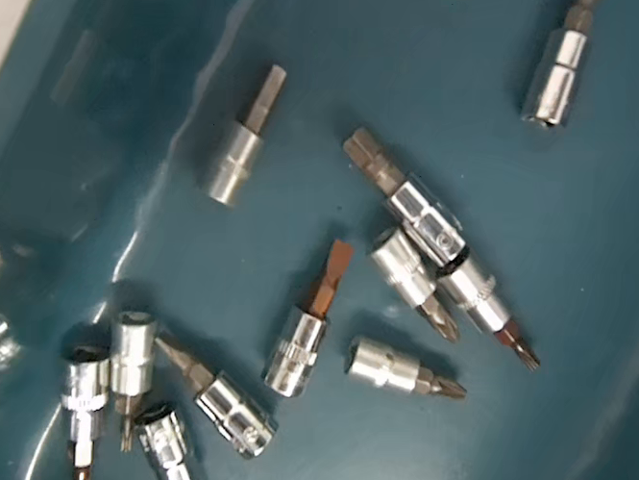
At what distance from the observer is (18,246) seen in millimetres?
122

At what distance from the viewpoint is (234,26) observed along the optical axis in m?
0.153

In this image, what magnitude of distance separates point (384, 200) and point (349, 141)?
0.016 m

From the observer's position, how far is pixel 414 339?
0.169m

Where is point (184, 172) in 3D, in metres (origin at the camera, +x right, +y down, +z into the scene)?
(-0.032, -0.015, 0.158)

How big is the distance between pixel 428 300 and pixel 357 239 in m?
0.023

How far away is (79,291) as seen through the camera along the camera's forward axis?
15.9 centimetres

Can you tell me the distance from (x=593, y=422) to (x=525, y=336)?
1.26 inches

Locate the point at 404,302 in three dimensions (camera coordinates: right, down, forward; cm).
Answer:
(2.2, 1.5, 16.7)

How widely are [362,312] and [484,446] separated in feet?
0.167

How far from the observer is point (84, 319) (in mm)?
161

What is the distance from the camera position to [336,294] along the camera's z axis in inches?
6.52

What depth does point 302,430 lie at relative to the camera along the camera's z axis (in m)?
0.171

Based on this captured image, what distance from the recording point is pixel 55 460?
167 mm

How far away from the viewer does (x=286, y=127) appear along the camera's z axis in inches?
6.23

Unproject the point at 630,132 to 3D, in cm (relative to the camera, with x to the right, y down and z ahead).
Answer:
(8.1, -2.6, 16.6)
